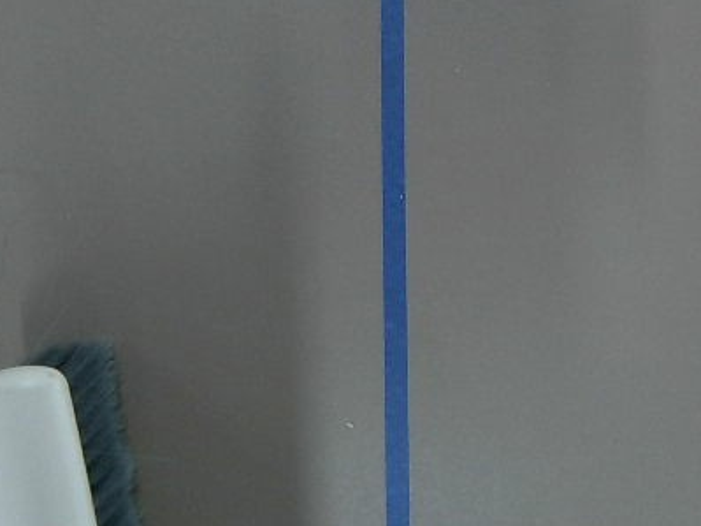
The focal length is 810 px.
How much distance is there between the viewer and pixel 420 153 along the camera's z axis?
13.56 inches

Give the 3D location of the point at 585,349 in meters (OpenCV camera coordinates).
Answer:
(0.100, 0.037, 0.344)

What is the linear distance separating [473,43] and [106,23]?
15.8 centimetres

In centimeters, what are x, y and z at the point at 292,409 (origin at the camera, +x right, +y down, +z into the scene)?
(-2.4, 6.2, 35.5)

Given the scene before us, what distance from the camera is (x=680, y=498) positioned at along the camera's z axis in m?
0.34

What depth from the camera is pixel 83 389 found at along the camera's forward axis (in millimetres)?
356

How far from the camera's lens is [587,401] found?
0.34m

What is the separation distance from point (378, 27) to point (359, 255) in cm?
9.8

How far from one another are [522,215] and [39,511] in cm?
22.0

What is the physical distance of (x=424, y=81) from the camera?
1.124ft

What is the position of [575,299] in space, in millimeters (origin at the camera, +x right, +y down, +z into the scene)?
(96, 16, 343)

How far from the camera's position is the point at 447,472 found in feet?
1.15

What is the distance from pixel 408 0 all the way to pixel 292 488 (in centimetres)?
21.4

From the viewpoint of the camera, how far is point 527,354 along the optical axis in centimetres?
34.6

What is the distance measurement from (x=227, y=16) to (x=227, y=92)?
0.107ft

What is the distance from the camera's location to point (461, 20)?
34.0 centimetres

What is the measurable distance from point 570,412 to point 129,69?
0.24 m

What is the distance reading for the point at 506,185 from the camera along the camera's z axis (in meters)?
0.34
